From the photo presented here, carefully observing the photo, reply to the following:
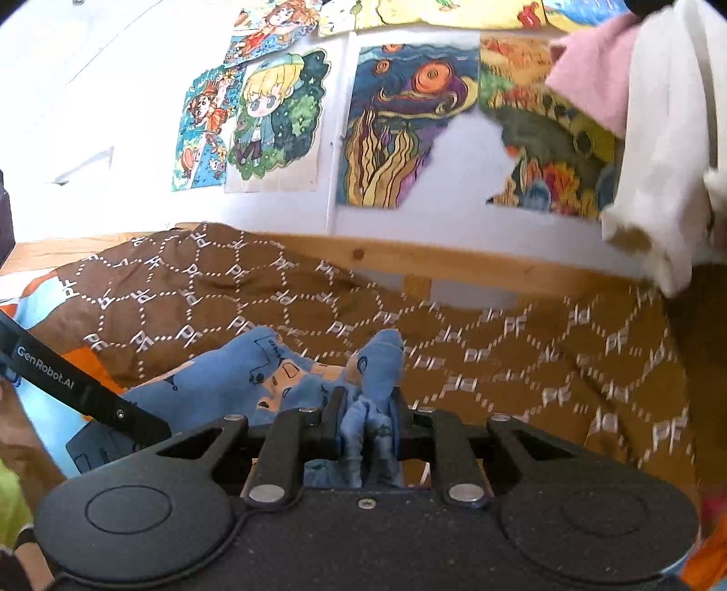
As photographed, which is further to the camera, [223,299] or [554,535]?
[223,299]

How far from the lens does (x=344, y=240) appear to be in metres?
0.585

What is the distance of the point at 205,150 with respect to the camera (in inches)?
29.45

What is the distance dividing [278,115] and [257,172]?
0.142 metres

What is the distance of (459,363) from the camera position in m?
0.394

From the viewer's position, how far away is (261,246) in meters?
0.555

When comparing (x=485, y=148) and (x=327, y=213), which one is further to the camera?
(x=327, y=213)

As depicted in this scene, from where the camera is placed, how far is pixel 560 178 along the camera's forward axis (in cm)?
49.2

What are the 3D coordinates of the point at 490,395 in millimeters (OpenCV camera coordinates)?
(117, 79, 306)

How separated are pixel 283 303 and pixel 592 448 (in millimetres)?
426

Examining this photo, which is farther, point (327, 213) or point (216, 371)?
point (327, 213)

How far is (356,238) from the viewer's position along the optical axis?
58.1 centimetres

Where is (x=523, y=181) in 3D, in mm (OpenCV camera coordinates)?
(272, -232, 518)

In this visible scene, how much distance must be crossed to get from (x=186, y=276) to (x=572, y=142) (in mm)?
680

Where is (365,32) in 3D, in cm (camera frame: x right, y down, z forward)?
(-0.6, -61.1, 55.1)

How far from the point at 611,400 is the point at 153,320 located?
52.0 cm

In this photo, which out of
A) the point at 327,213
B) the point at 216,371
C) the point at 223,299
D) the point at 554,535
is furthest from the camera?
the point at 327,213

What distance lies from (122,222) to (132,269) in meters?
0.777

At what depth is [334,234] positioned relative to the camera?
0.661 m

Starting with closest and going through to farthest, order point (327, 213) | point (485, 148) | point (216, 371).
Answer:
point (216, 371) → point (485, 148) → point (327, 213)

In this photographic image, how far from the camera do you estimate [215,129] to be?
72.7 centimetres

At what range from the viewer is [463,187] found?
0.558 metres

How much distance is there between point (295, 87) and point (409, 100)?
27.4 centimetres
